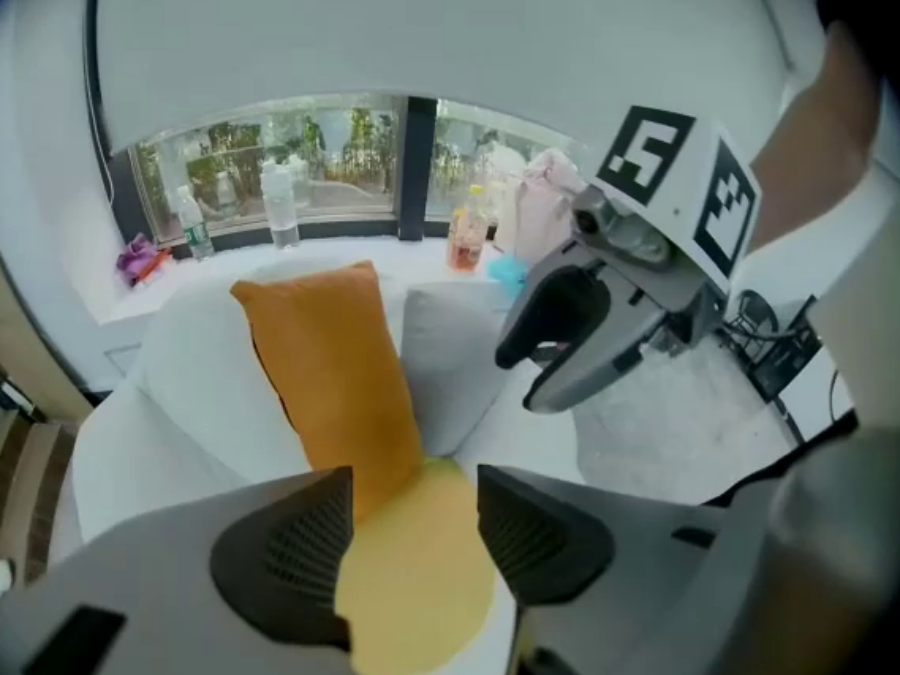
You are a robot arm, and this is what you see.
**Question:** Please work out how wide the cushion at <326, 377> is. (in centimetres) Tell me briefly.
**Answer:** The cushion at <326, 377>: about 17.1 cm.

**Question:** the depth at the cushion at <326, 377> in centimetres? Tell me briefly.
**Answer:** 29.2 cm, roughly.

